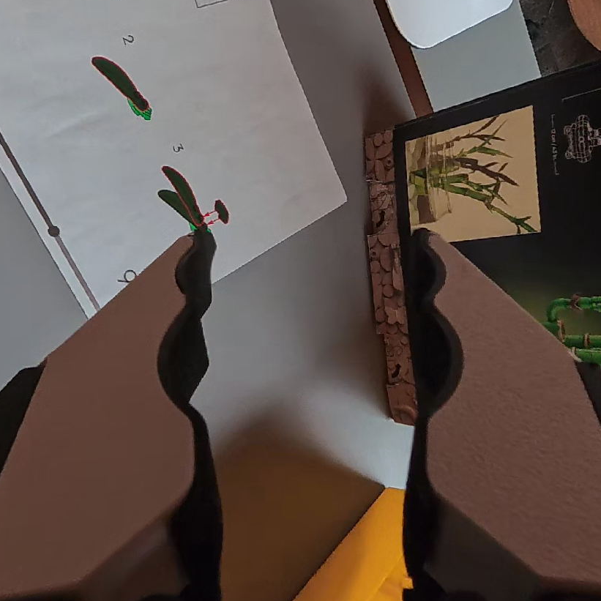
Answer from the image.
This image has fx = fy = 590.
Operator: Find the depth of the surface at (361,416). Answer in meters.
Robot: 0.381 meters.
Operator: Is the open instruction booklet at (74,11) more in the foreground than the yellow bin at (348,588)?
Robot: Yes.
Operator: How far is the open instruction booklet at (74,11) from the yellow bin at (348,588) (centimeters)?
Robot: 32.2 centimeters.
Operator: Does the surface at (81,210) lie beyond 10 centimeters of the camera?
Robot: Yes.
